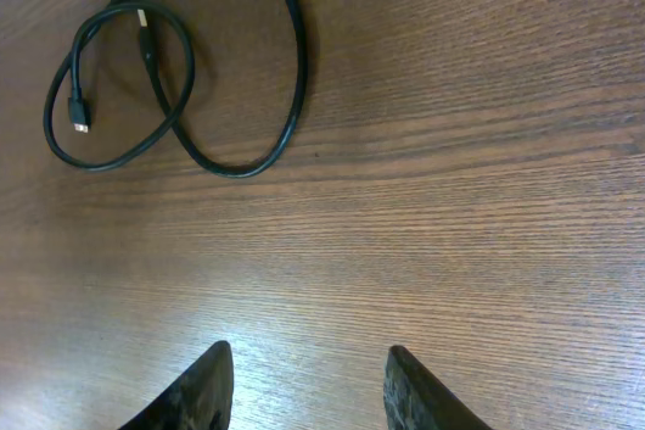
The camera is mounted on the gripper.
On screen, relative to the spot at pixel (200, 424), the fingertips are higher.
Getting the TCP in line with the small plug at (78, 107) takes 18.9 centimetres to the left and 2.2 centimetres up.
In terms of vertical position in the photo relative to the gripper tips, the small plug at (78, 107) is further up.
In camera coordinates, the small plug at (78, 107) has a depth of 31.4 centimetres.
